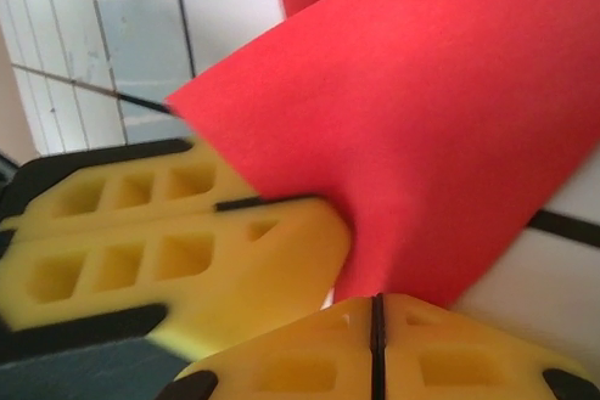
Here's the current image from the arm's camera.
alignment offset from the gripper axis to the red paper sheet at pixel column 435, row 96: Right: 0.8 cm, then up: 4.6 cm.
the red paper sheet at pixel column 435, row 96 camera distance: 7.4 cm.
